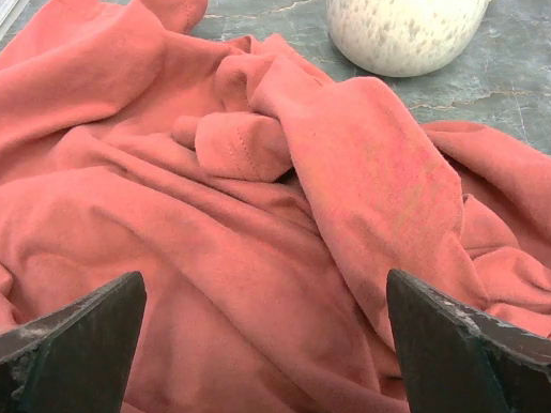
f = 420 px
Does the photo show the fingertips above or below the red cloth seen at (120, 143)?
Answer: The fingertips appear below the red cloth seen at (120, 143) in the photo.
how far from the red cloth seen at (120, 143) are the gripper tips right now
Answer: The fingertips are 11.5 centimetres from the red cloth seen at (120, 143).
